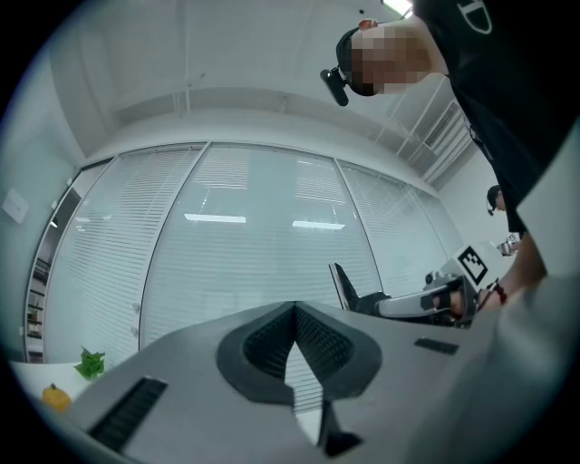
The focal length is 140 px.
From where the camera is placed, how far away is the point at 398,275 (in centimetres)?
68.4

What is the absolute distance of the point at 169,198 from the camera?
62.3 cm

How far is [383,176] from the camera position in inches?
51.11

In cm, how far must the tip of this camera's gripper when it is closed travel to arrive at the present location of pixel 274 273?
48.1

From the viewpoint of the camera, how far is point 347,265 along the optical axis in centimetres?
65.4

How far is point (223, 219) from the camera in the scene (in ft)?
2.116

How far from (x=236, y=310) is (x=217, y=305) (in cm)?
8.0

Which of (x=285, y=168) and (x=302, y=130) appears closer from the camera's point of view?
(x=285, y=168)

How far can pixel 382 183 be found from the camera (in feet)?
4.005

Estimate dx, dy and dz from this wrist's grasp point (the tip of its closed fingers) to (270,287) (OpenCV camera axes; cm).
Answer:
(-9.1, 17.6, 42.5)

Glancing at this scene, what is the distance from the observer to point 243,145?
3.333ft

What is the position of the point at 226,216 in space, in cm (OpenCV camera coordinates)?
(-33.1, -8.2, 66.0)

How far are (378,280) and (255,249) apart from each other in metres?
0.659

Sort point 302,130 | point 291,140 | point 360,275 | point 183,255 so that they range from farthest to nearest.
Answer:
1. point 302,130
2. point 291,140
3. point 360,275
4. point 183,255

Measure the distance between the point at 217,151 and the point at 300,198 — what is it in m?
0.789

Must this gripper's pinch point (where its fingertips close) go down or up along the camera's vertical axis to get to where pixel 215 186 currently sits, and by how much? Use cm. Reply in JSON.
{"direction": "up", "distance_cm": 33.0}

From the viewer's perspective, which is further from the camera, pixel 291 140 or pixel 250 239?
pixel 291 140

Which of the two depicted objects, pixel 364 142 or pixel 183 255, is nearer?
pixel 183 255

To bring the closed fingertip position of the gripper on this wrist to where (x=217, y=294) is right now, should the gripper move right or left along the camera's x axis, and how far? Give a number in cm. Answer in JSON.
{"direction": "left", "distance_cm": 29.9}

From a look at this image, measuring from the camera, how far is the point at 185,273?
0.480 meters

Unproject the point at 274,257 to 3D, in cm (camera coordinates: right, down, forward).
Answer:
(-7.5, 11.6, 60.3)

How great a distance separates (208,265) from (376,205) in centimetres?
118.7

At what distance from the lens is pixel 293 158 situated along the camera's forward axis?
105.4cm

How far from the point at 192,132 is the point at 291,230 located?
1.433 metres

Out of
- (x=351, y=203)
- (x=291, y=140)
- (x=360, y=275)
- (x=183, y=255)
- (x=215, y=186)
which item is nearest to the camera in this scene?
(x=183, y=255)

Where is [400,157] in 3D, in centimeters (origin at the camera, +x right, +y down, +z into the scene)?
(201.3, -138.2, 193.6)

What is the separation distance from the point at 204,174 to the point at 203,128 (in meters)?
0.849
